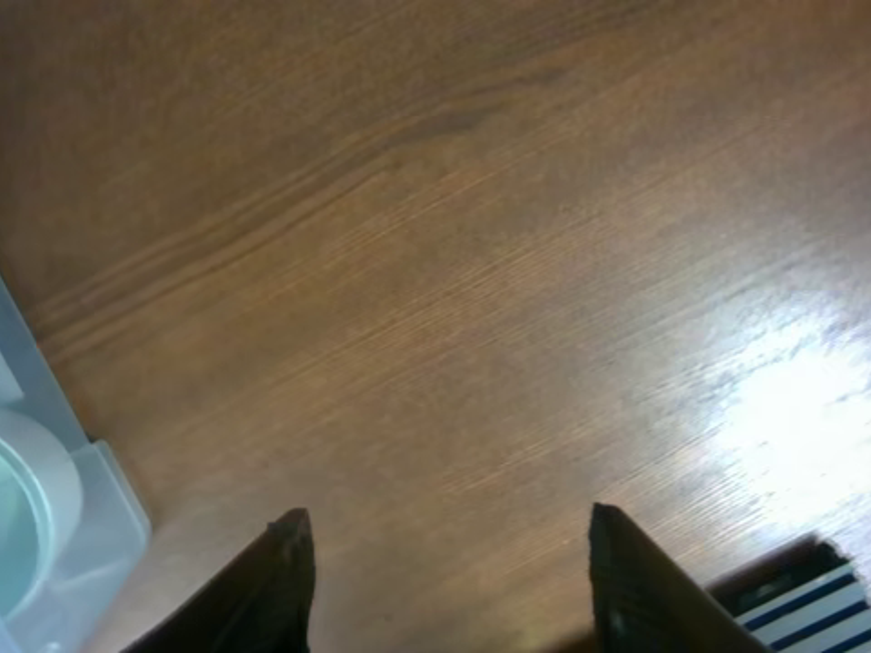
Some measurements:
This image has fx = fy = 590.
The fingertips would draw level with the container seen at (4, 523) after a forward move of 0.163m.
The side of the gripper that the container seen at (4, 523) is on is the left.
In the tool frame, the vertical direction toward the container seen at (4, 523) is down.
